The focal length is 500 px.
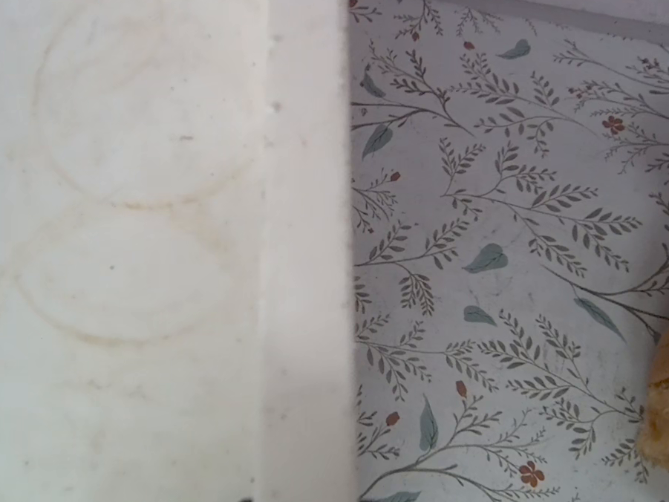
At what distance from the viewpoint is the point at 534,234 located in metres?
0.371

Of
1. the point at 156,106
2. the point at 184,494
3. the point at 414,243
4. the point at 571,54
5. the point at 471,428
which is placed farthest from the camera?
the point at 571,54

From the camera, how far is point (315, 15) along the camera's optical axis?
0.287ft

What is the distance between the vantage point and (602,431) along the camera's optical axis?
0.336 meters

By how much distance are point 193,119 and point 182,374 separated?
0.180ft

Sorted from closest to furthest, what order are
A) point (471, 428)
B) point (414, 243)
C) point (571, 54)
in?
1. point (471, 428)
2. point (414, 243)
3. point (571, 54)

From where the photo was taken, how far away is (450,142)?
0.390m

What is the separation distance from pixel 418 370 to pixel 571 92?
0.236 meters

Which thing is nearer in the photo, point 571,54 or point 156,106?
point 156,106

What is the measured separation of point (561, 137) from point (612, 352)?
0.496ft

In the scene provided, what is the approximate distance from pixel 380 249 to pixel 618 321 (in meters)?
0.168

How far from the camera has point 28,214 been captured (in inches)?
4.60

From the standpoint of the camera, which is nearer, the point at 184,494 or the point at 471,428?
the point at 184,494

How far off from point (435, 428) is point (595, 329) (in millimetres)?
128

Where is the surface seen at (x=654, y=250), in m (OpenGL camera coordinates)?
(0.225, 0.000, -0.367)

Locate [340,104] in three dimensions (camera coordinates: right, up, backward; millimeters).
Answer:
(1, 23, -84)

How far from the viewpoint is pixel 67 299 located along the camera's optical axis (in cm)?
10.9

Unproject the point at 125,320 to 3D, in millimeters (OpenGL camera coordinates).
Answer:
(-45, -14, -105)

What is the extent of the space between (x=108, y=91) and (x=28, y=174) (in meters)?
0.028

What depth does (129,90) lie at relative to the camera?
12.0 cm

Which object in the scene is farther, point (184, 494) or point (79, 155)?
point (79, 155)

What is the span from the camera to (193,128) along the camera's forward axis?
0.379 feet

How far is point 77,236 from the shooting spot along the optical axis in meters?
0.113
